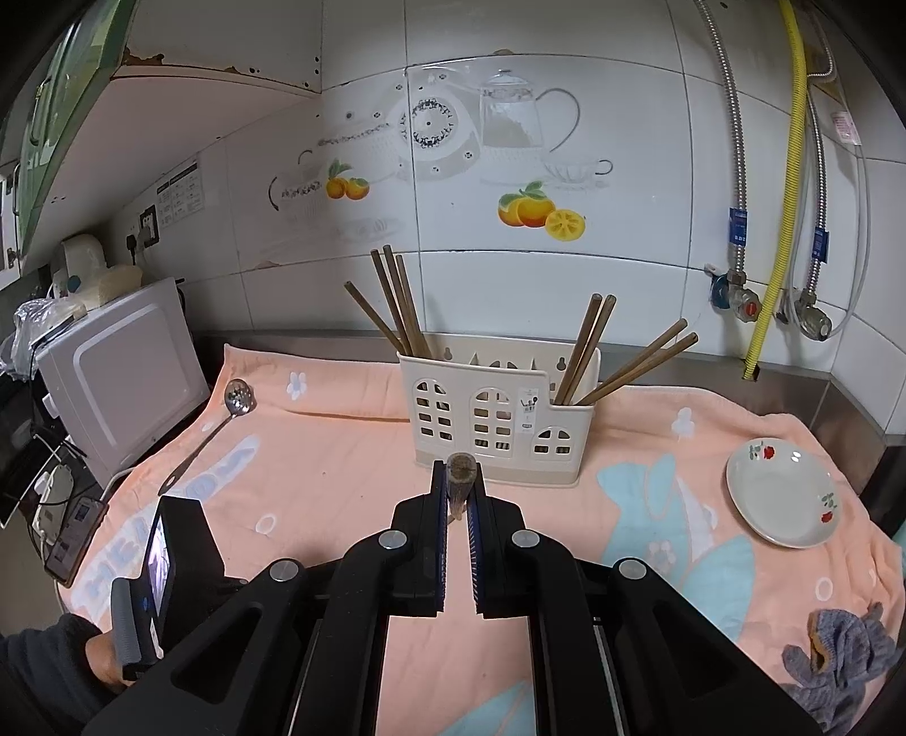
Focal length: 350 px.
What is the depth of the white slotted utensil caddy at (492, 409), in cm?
35.2
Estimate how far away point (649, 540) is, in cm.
27.8
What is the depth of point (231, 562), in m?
0.271
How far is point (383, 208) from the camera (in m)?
0.389
